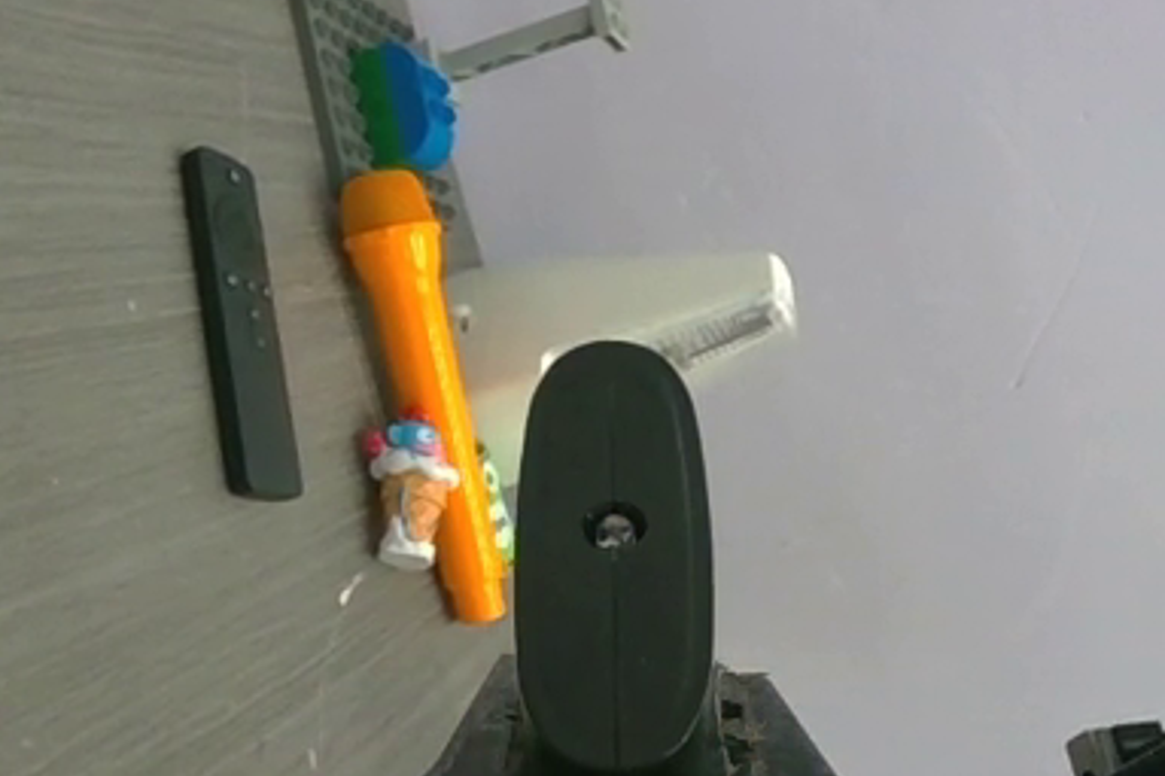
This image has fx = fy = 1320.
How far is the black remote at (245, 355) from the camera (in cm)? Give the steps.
True size ≈ 15.2 cm
Endpoints: (215, 151), (267, 497)
Size in the image = √((267 − 215)² + (497 − 151)²) = 350 px
Distance from the camera = focal length × true size ÷ size in the image = 1320 × 15.2 ÷ 350 = 57.3 cm
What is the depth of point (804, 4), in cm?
82.2
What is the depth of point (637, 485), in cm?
10.1
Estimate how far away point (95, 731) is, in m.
0.432
